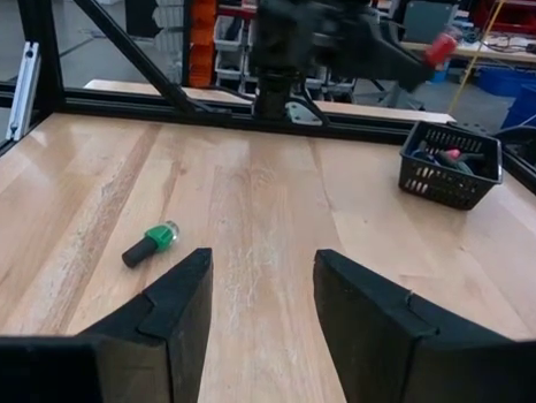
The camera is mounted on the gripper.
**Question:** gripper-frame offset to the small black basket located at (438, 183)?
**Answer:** 0.247 metres right, 0.086 metres down, 0.332 metres forward

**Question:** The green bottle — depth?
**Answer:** 0.351 metres

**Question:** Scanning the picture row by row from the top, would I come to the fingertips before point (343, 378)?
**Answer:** Yes

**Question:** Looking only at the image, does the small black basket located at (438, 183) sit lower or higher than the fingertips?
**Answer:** Higher

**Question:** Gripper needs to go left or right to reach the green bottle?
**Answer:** Left

